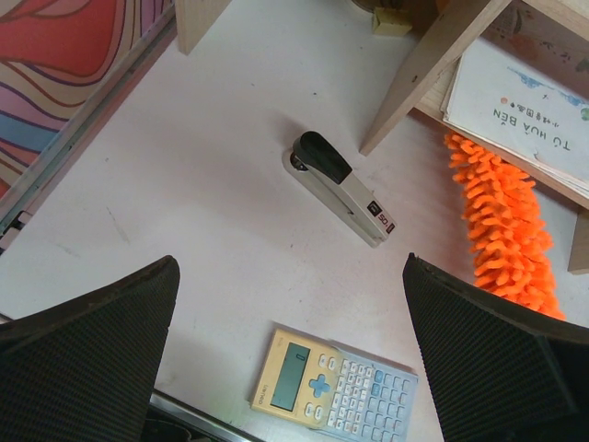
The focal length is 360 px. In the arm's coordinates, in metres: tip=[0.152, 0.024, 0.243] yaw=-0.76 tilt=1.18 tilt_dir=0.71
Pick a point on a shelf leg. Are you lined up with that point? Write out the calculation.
Shelf leg: pixel (465, 18)
Where the gripper would land if lowered straight down: (238, 303)
Error right in the picture ≈ 0.150 m
Error up in the picture ≈ 0.207 m
Picture right, in the arm's axes = (cos(yaw), sin(yaw)) = (cos(-0.76), sin(-0.76)) = (0.725, -0.689)
Picture up, in the arm's axes = (-sin(yaw), cos(yaw)) = (0.689, 0.725)
Move = error right × picture right + error up × picture up = 0.150 × (0.725, -0.689) + 0.207 × (0.689, 0.725) = (0.251, 0.047) m
Goal = tip + move = (0.152, 0.024) + (0.251, 0.047) = (0.403, 0.071) m
Distance to move = √(0.251² + 0.047²) = 0.255 m
Lined up (within 0.02 m)? 0.255 ≥ 0.02, so no
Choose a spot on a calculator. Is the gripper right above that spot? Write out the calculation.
Calculator: pixel (346, 395)
Where the gripper would land if lowered straight down: (238, 303)
Error right in the picture ≈ 0.107 m
Error up in the picture ≈ -0.088 m
Picture right, in the arm's axes = (cos(yaw), sin(yaw)) = (cos(-0.76), sin(-0.76)) = (0.725, -0.689)
Picture up, in the arm's axes = (-sin(yaw), cos(yaw)) = (0.689, 0.725)
Move = error right × picture right + error up × picture up = 0.107 × (0.725, -0.689) + (-0.088) × (0.689, 0.725) = (0.017, -0.138) m
Goal = tip + move = (0.152, 0.024) + (0.017, -0.138) = (0.169, -0.114) m
Distance to move = √(0.017² + (-0.138)²) = 0.139 m
Lined up (within 0.02 m)? 0.139 ≥ 0.02, so no
